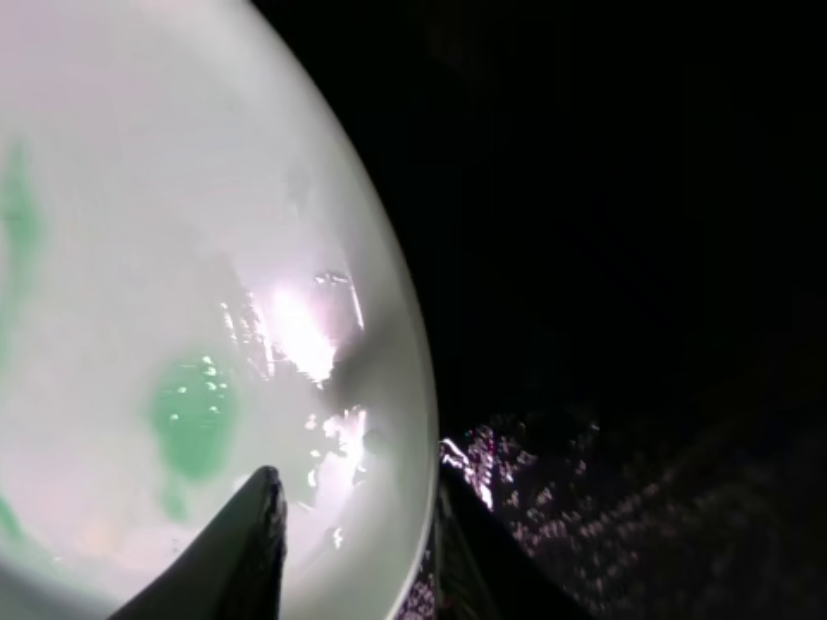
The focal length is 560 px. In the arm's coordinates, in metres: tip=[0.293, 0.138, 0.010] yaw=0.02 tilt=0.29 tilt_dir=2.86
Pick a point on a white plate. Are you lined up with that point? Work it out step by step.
White plate: at (100, 257)
Going straight down, the gripper lands at: (370, 454)
Offset right in the picture: about -0.057 m
Offset up in the picture: about 0.036 m
Picture right, in the arm's axes = (cos(yaw), sin(yaw)) = (cos(0.02), sin(0.02)) = (1.000, 0.020)
Picture up, in the arm's axes = (-sin(yaw), cos(yaw)) = (-0.020, 1.000)
Move = offset right * picture right + offset up * picture up = -0.057 * (1.000, 0.020) + 0.036 * (-0.020, 1.000) = (-0.058, 0.035) m
New position = tip + move = (0.293, 0.138) + (-0.058, 0.035) = (0.235, 0.173) m
Length of the move = sqrt((-0.058)^2 + 0.035^2) = 0.068 m
Lined up (within 0.02 m)? 0.068 >= 0.02, so no
